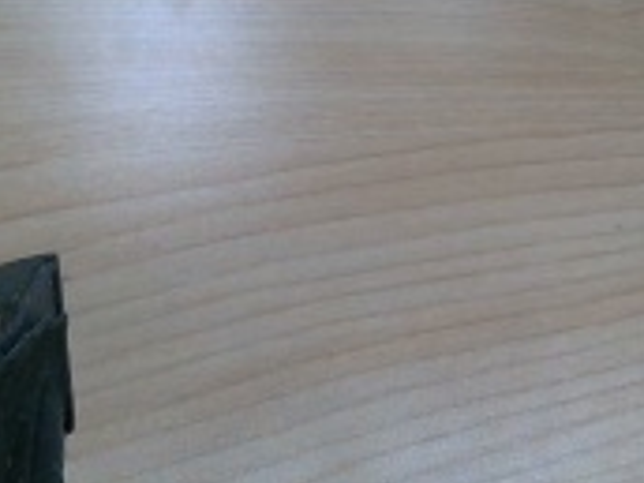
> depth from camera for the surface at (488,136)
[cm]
Approx. 19.9 cm
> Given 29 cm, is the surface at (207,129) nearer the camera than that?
Yes
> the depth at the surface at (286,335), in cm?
Approx. 14.4 cm
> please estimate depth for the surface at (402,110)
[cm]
Approx. 19.8 cm
